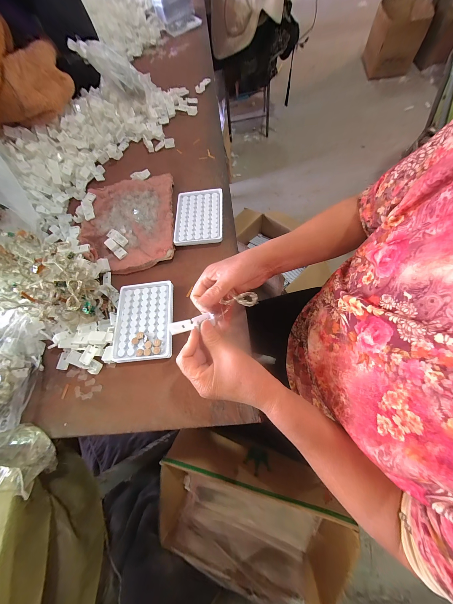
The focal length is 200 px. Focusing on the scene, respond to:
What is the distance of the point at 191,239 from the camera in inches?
15.35

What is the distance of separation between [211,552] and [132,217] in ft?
2.846

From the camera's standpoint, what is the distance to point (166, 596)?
0.468 meters

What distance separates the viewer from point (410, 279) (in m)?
0.176

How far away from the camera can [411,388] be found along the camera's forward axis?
0.163 meters

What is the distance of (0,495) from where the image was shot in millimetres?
253

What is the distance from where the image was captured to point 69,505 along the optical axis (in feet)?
1.064

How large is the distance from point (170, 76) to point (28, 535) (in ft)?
4.211

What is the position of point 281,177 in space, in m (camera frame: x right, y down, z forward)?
(0.391, -0.887, 1.447)

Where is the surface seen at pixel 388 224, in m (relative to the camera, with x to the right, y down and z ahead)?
(0.178, -0.085, 0.222)

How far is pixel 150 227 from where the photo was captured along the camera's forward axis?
0.420 metres

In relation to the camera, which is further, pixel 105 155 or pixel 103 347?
pixel 105 155

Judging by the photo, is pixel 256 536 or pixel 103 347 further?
pixel 256 536

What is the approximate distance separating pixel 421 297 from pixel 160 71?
3.781ft

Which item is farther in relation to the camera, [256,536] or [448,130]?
[256,536]

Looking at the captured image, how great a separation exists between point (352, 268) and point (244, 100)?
2.147m

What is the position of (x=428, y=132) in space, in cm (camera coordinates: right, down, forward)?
(85.1, -71.3, 85.1)

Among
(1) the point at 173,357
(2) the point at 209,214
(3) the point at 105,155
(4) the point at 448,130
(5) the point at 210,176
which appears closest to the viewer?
(4) the point at 448,130

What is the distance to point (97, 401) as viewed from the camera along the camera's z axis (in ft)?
1.031

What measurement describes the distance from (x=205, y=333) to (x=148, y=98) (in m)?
0.685

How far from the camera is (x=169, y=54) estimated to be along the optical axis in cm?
76.0

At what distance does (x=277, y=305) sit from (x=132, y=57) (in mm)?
1047

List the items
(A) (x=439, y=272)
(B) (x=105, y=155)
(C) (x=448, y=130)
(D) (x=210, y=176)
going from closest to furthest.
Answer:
1. (A) (x=439, y=272)
2. (C) (x=448, y=130)
3. (D) (x=210, y=176)
4. (B) (x=105, y=155)
